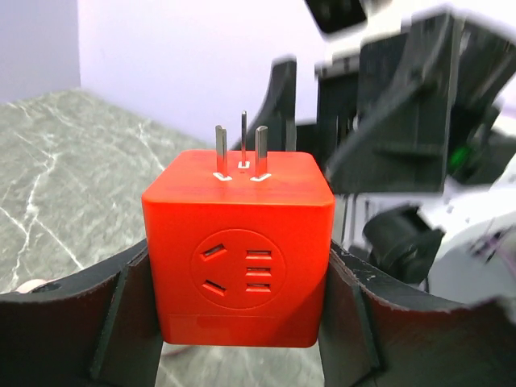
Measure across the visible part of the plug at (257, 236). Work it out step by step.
True size ≈ 5.5 cm
Endpoints: (146, 233), (330, 238)
Size in the image = √((330 − 146)² + (238 − 233)²) = 184 px
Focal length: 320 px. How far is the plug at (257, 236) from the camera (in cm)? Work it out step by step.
Distance from the camera = focal length × true size ÷ size in the image = 320 × 5.5 ÷ 184 = 9.6 cm
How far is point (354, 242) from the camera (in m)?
0.576
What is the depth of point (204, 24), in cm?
62.3
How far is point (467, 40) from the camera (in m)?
0.228
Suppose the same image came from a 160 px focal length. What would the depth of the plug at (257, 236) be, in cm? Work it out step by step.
Distance from the camera = focal length × true size ÷ size in the image = 160 × 5.5 ÷ 184 = 4.8 cm
